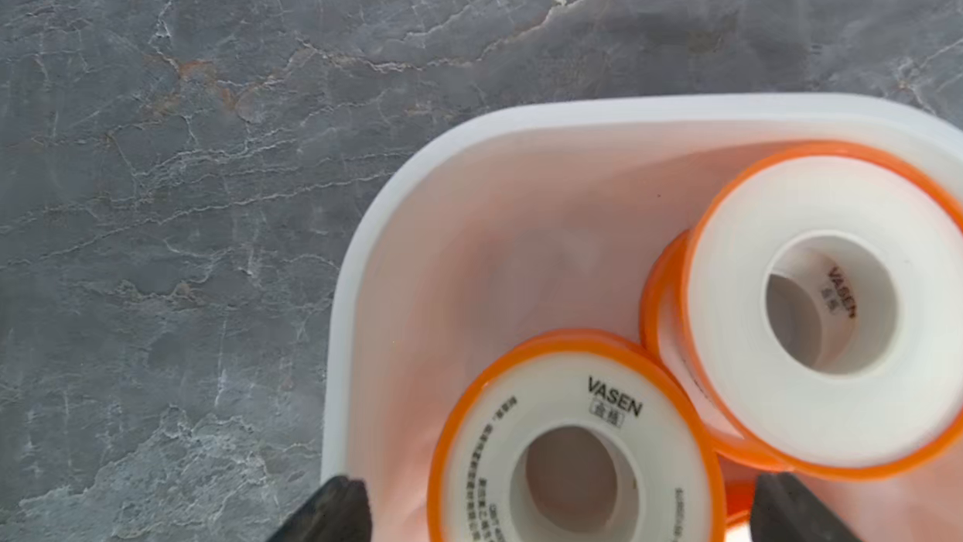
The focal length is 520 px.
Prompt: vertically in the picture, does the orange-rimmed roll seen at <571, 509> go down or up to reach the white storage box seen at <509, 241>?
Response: Up

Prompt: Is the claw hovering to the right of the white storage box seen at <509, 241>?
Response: Yes

